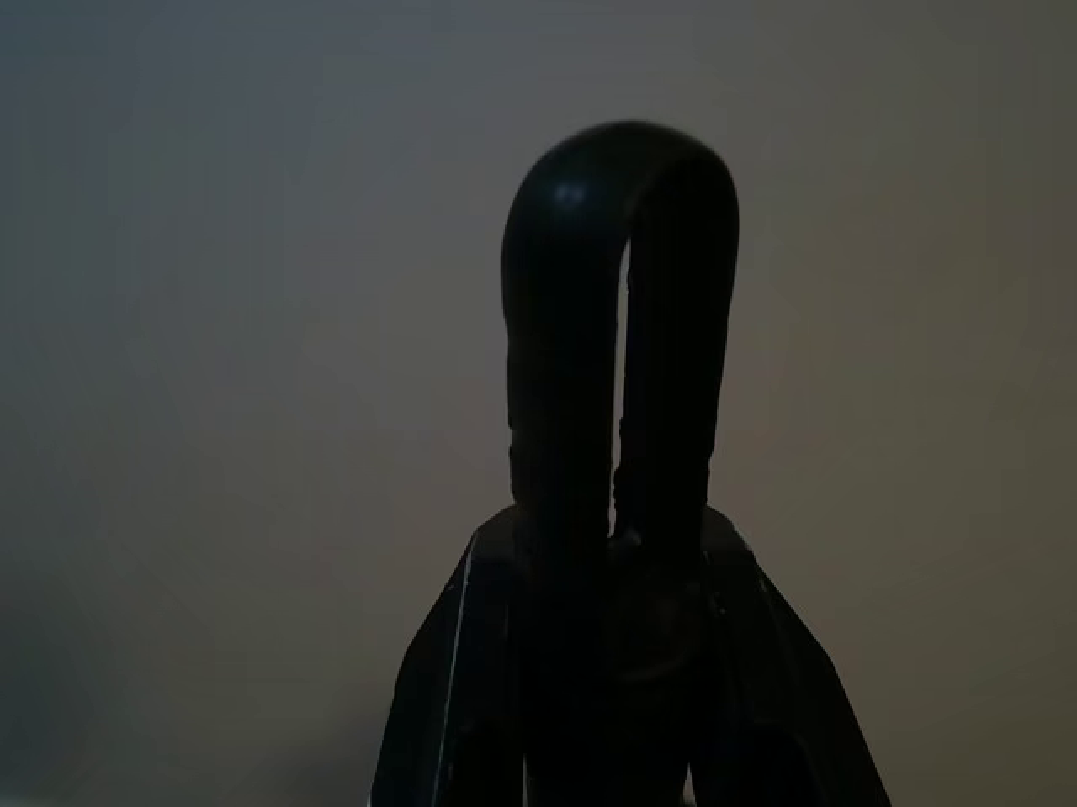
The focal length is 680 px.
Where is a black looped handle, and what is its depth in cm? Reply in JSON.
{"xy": [679, 236], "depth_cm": 6.3}
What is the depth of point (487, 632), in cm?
6.9
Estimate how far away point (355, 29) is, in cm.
30.1
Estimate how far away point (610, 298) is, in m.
0.06
